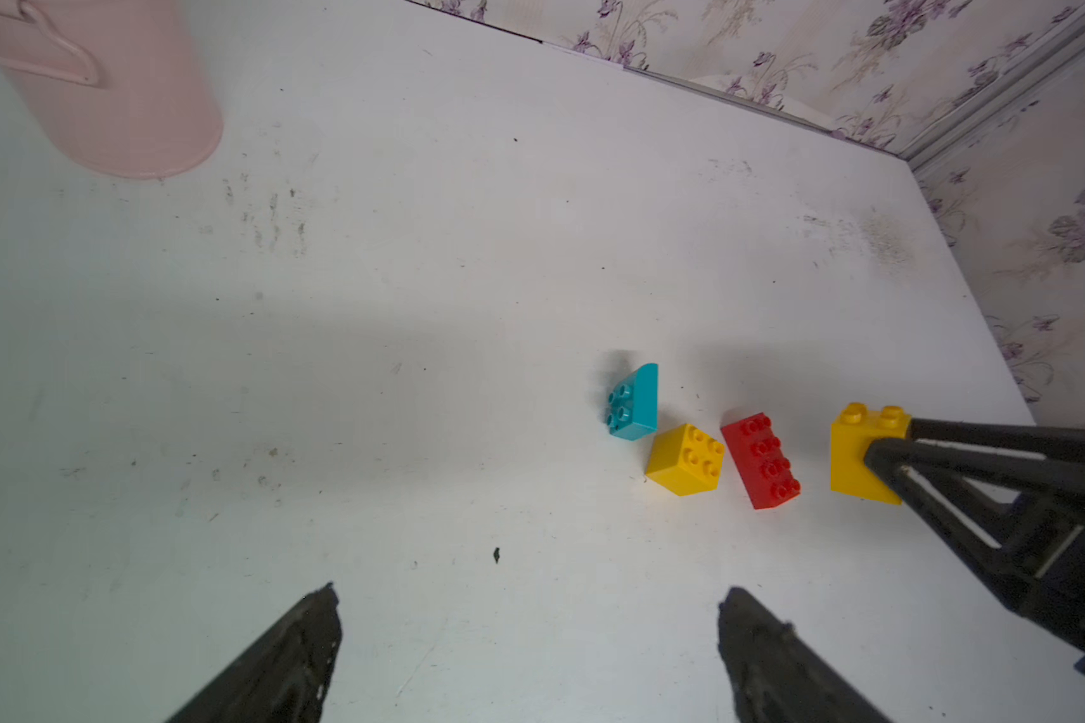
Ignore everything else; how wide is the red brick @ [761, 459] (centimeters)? 3.7 cm
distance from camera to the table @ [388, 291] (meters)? 0.296 m
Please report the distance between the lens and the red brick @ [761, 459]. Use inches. 13.1 in
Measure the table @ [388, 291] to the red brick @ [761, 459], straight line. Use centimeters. 30.4 cm
